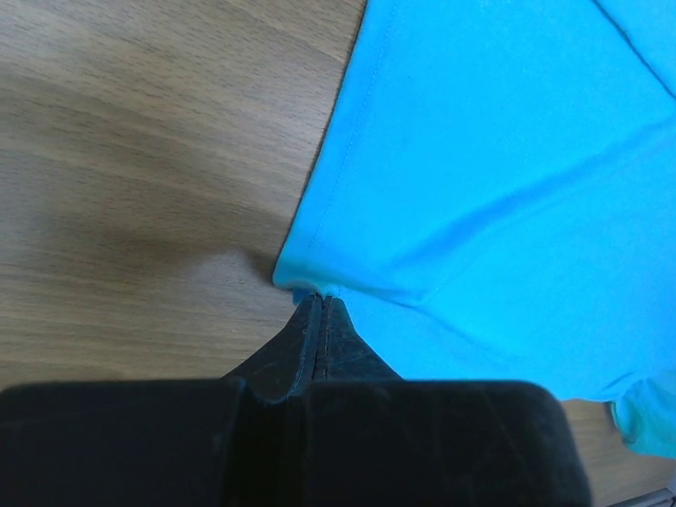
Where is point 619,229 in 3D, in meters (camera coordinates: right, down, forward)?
(0.208, -0.022, 0.306)

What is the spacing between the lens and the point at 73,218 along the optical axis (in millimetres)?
140

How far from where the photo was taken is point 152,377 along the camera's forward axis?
6.86 inches

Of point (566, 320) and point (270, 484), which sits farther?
point (566, 320)

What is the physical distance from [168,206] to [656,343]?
47.7 cm

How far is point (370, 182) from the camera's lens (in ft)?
0.624

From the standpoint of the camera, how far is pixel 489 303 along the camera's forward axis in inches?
10.44

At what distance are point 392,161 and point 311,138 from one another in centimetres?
4.2

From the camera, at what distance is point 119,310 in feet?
0.519

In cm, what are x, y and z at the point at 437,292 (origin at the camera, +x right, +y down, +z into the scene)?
(5.5, 1.9, 23.5)

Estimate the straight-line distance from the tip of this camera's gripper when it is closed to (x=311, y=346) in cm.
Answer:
5.4

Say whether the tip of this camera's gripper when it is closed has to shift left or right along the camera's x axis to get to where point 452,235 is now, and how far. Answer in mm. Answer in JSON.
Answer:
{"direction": "right", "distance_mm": 66}

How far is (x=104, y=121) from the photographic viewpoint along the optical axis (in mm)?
135

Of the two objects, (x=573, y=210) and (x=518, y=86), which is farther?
(x=573, y=210)

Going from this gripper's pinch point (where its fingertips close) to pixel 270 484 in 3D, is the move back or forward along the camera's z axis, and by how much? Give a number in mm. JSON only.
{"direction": "back", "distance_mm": 95}

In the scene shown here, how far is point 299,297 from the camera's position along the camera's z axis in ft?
0.642

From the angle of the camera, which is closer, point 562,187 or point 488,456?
point 488,456

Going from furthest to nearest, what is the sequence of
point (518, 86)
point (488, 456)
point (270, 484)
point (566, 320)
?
1. point (566, 320)
2. point (518, 86)
3. point (270, 484)
4. point (488, 456)

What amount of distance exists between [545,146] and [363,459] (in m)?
0.251

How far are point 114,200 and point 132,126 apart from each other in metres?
0.026

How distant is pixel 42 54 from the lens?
0.122 meters

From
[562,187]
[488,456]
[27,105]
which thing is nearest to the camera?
[488,456]

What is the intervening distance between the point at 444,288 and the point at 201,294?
13.5 cm

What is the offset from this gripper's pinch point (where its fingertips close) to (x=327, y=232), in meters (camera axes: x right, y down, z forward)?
(0.000, -0.028, 0.040)

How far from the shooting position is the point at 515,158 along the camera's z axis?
9.03 inches

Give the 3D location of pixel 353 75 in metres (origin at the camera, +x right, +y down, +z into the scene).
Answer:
(0.005, -0.076, 0.169)

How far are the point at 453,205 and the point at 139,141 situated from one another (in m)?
0.151
